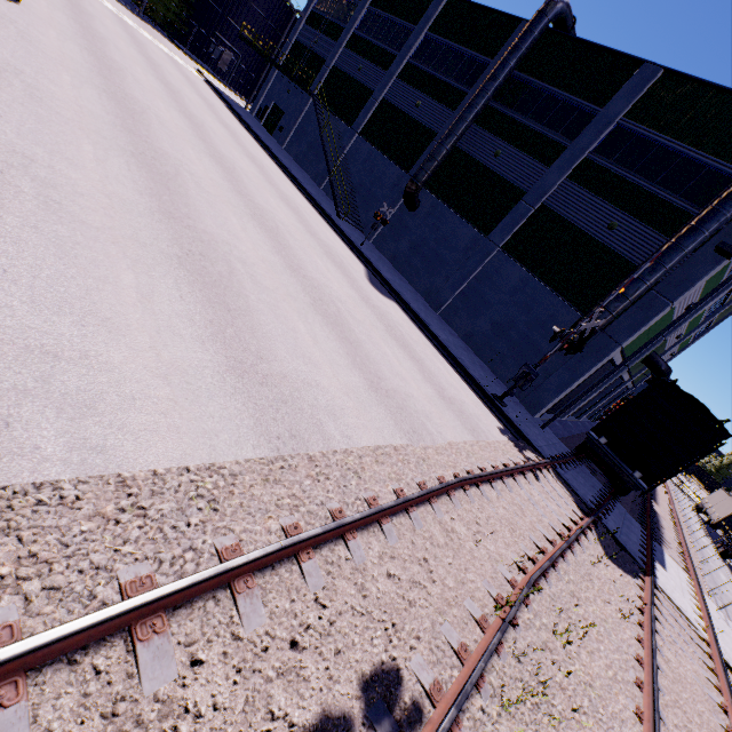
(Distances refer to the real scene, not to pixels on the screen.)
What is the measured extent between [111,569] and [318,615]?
1.95 meters

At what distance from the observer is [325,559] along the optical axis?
420 cm

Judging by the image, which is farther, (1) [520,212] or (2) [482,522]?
(1) [520,212]

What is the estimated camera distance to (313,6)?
3406 cm

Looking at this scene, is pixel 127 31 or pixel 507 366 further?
pixel 127 31

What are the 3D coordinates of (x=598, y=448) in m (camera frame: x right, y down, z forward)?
(9.87, 3.52, 15.52)

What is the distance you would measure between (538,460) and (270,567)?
1185 cm

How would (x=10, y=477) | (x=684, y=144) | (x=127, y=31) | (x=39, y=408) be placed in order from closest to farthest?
(x=10, y=477) → (x=39, y=408) → (x=684, y=144) → (x=127, y=31)

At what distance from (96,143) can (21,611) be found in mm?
10381

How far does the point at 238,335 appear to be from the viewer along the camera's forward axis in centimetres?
673

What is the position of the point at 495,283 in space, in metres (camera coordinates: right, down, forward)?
(7.19, -4.59, 20.28)

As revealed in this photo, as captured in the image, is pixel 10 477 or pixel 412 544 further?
pixel 412 544

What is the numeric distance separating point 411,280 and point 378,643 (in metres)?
21.7

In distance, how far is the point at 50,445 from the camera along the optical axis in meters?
3.37

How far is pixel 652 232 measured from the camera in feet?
53.3

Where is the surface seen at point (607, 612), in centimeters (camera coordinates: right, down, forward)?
(530, 540, 802)

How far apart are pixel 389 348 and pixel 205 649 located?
9813 mm

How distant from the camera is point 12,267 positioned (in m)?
4.54

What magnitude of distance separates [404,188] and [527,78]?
8.77 metres

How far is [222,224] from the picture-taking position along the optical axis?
1032 cm

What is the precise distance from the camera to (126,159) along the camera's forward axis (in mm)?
9258

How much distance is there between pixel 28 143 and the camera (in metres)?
6.82

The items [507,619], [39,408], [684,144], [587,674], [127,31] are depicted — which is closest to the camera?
[39,408]
